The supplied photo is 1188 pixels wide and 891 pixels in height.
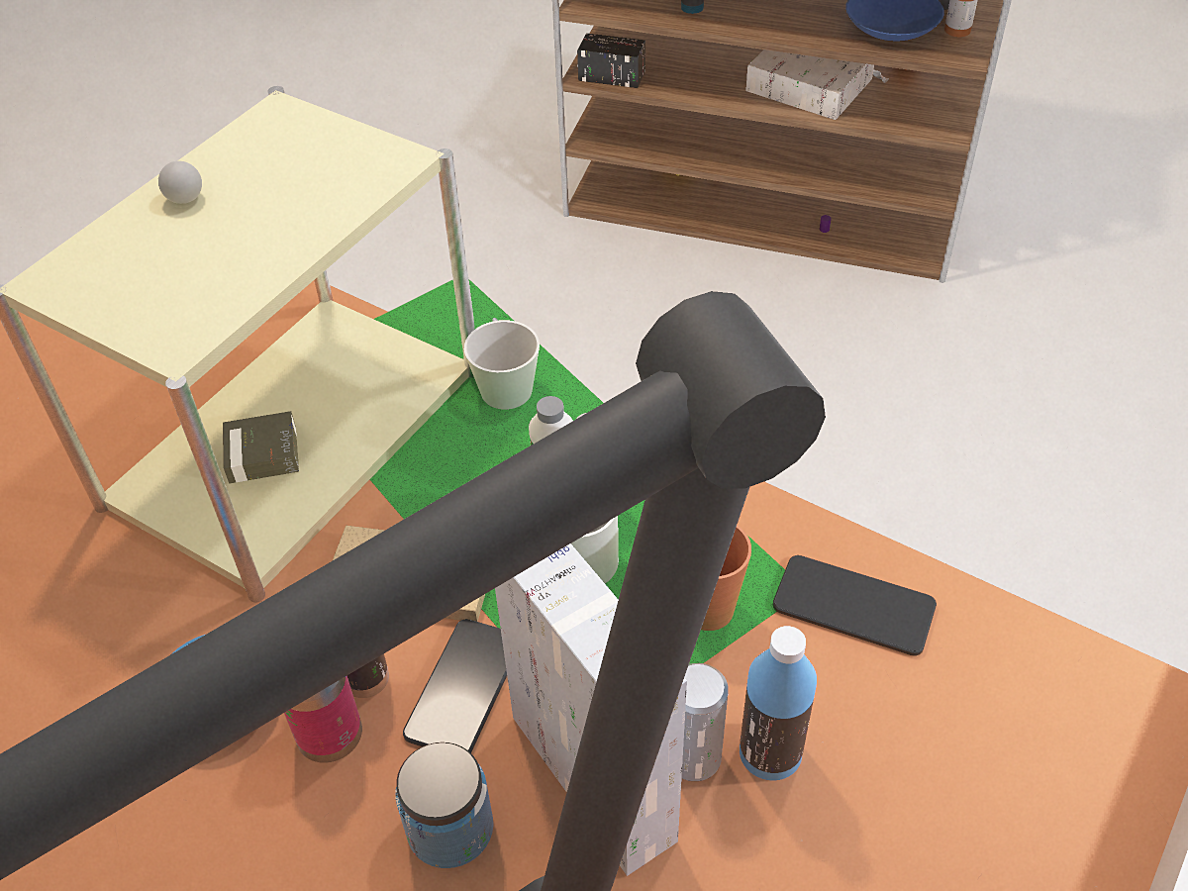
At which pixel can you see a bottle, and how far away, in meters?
(777, 707), 1.128 meters

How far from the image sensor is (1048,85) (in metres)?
3.122

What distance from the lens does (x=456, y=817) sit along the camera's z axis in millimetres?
1111

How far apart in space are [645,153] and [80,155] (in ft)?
4.484

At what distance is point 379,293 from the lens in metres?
2.670

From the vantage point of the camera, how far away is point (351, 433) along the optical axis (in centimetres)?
152.1

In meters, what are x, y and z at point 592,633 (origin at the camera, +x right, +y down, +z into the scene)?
(-0.001, 0.148, 1.008)

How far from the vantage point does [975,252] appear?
8.893 ft

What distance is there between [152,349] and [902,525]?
4.705ft

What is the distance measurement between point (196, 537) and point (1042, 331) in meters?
1.776

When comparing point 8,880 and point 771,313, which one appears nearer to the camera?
point 8,880

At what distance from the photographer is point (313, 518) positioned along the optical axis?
56.52 inches

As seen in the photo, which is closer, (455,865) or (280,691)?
(280,691)

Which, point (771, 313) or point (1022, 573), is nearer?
point (1022, 573)

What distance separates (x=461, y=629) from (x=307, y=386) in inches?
16.25

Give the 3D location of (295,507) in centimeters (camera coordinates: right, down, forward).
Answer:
(-33.7, 7.0, 144.7)

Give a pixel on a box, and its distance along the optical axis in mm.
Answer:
(259, 446), 1471 mm

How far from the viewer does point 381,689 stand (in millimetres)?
1303

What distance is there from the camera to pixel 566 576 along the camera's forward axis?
1046 millimetres
